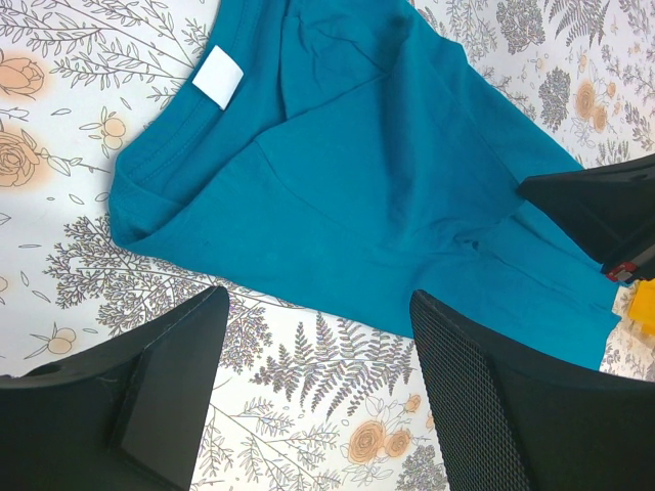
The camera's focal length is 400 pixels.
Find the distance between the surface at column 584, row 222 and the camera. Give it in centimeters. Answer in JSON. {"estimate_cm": 28.9}
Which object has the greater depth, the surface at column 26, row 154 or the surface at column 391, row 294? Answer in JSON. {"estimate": "surface at column 391, row 294"}
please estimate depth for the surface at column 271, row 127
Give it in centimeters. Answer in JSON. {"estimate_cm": 25.2}
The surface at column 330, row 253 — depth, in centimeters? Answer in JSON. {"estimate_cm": 28.4}
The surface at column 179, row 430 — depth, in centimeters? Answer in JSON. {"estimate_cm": 10.3}
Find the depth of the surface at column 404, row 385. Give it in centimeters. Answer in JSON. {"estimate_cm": 36.2}
